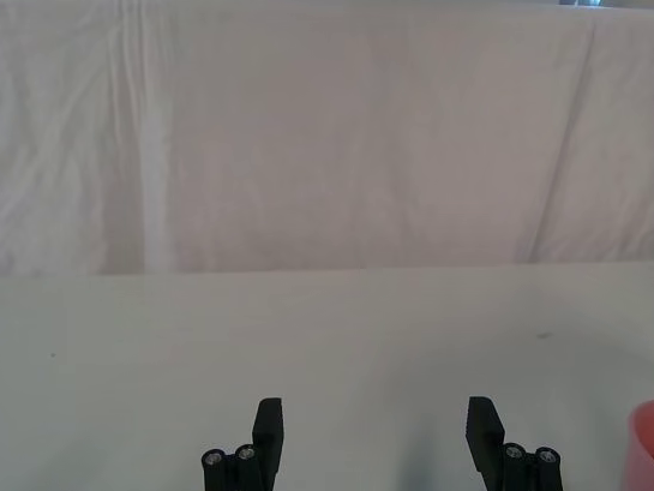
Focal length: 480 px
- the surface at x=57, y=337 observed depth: 44.8 centimeters
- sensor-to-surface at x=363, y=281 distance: 55.4 centimeters
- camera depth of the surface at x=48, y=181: 55.7 centimeters
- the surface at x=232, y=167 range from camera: 56.8 centimeters
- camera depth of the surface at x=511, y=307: 50.4 centimeters
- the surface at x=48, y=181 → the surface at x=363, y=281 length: 37.8 centimeters
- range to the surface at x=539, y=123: 57.8 centimeters
